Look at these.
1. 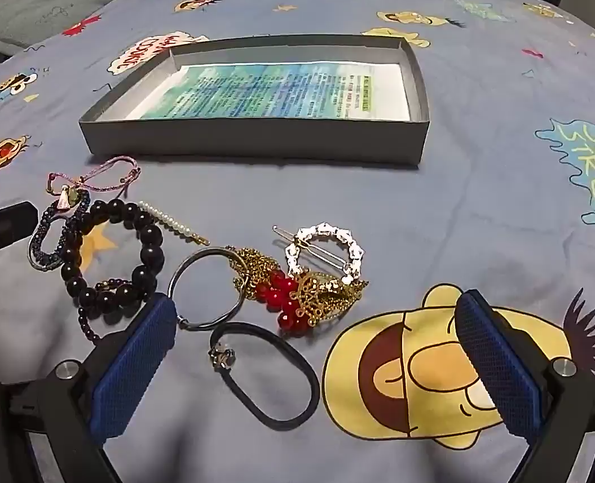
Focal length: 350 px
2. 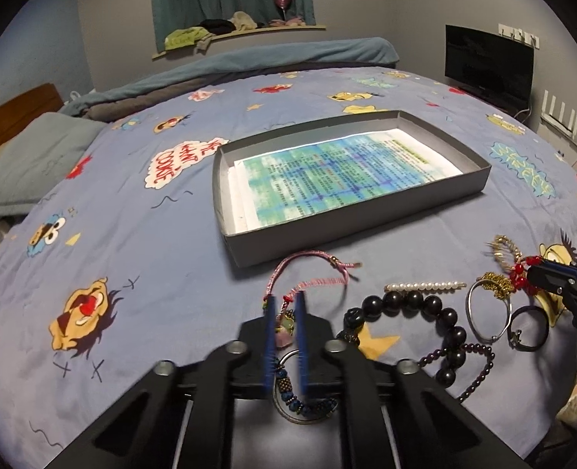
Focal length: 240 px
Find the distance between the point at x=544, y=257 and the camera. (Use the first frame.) The estimated depth of the point at x=544, y=257 from the camera is 16.9cm.
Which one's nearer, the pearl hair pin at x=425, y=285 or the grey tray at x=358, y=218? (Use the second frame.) Between the pearl hair pin at x=425, y=285 and the grey tray at x=358, y=218, the one more in the foreground is the pearl hair pin.
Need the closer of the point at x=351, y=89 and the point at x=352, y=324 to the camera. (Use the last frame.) Of the point at x=351, y=89 and the point at x=352, y=324, the camera is closer to the point at x=352, y=324.
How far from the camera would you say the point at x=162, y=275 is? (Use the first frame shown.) From where the picture was taken, the point at x=162, y=275 is about 19.4cm away.
